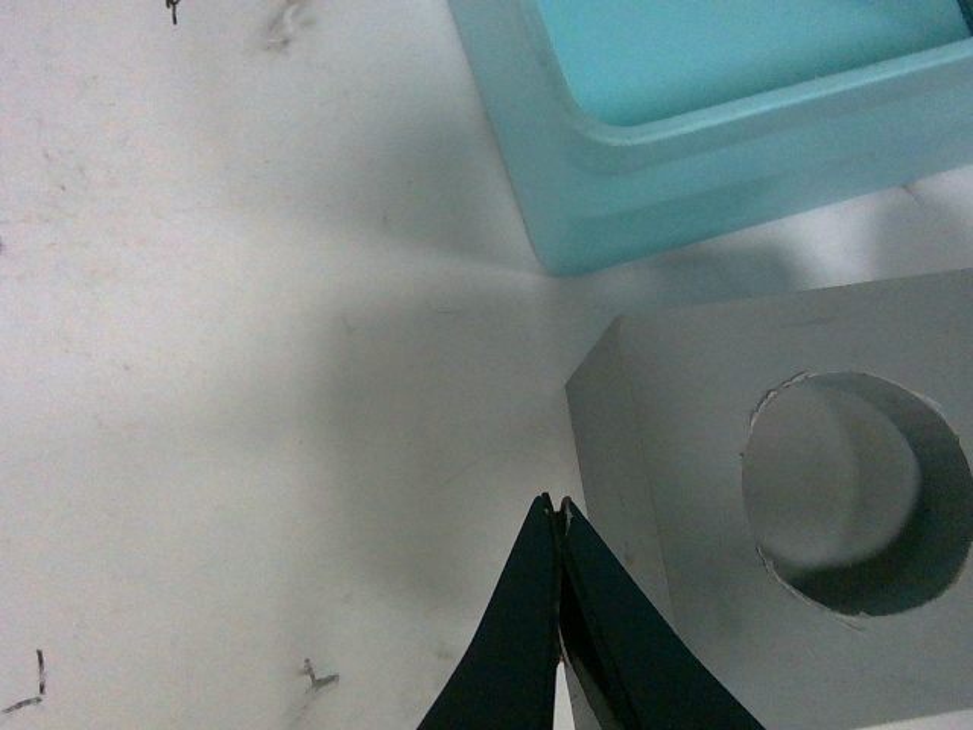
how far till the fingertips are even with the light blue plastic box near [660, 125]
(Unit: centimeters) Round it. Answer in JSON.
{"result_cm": 5}
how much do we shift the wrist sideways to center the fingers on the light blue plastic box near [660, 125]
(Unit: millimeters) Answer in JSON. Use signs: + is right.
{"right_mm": 26}
